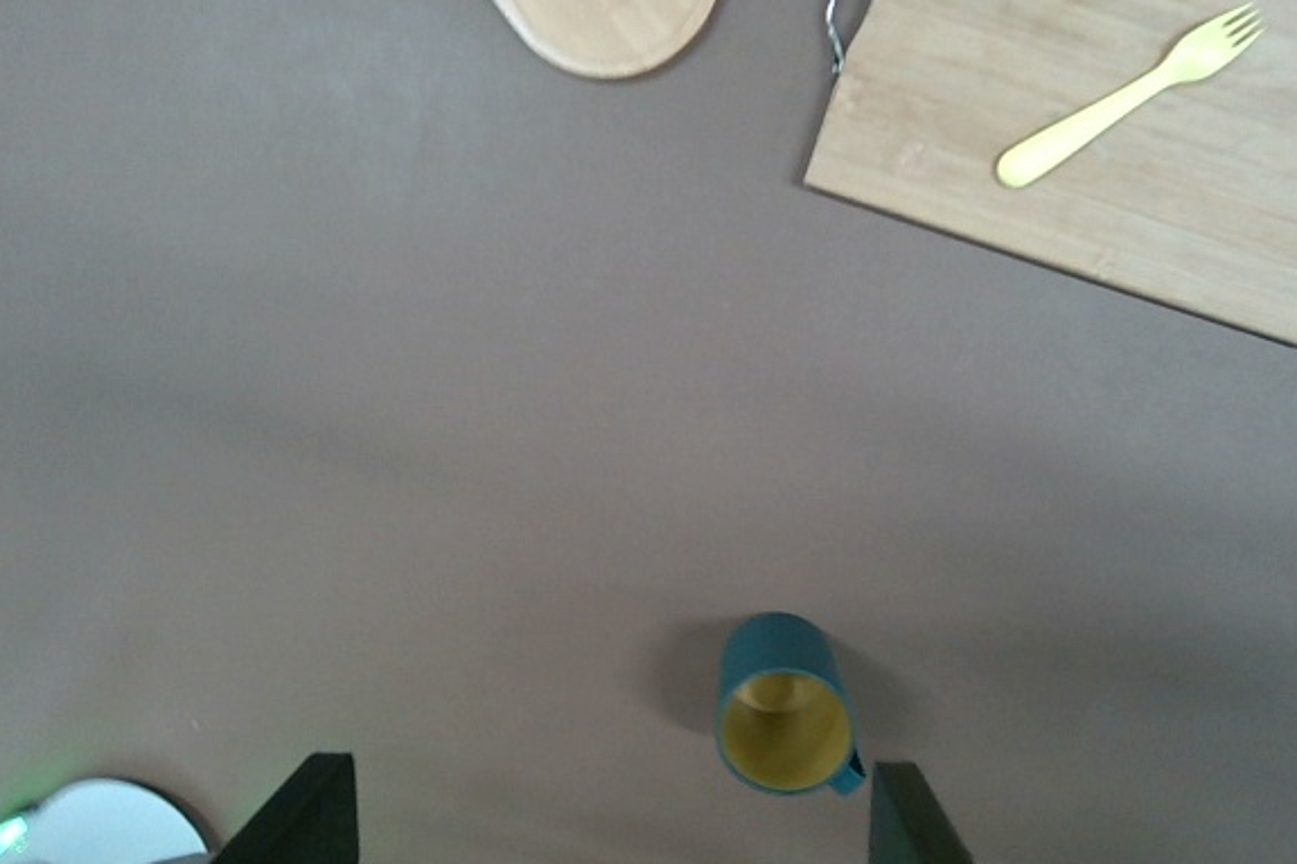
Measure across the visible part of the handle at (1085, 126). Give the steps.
True size ≈ 10.7 cm
Edges: (998, 179), (1168, 77)
Size in pixels = √((1168 - 998)² + (179 - 77)²) = 198 px
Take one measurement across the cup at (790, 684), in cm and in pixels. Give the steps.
True size ≈ 11.4 cm
Edges: (790, 614), (790, 792)
Size in pixels = 792 - 614 = 178 px
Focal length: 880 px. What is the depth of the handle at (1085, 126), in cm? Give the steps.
Depth = focal length · true size / size in pixels = 880 · 10.7 / 198 = 47.6 cm
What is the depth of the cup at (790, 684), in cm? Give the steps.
Depth = focal length · true size / size in pixels = 880 · 11.4 / 178 = 56.4 cm
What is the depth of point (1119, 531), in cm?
56.8
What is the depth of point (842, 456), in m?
0.57
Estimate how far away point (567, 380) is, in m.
0.57
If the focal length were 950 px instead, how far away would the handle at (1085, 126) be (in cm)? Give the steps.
Depth = focal length · true size / size in pixels = 950 · 10.7 / 198 = 51.3 cm
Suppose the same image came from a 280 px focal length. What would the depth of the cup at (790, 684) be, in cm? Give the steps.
Depth = focal length · true size / size in pixels = 280 · 11.4 / 178 = 17.9 cm
